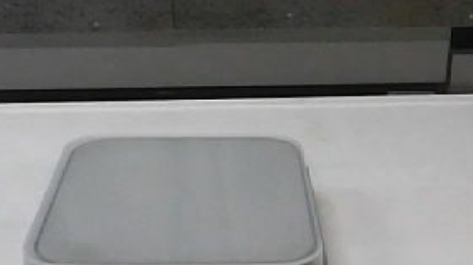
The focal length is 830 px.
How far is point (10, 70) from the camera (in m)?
0.663
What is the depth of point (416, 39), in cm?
65.7
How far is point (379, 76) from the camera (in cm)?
67.2
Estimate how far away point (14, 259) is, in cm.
45.0
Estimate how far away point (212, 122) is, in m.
0.626
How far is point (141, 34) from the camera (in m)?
0.651
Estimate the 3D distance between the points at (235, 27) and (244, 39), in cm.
1.7
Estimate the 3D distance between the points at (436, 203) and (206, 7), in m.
0.241
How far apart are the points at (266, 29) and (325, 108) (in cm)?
7.8
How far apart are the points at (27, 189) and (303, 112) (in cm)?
22.4
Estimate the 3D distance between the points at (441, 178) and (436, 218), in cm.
5.3
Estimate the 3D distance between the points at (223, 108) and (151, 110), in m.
0.057
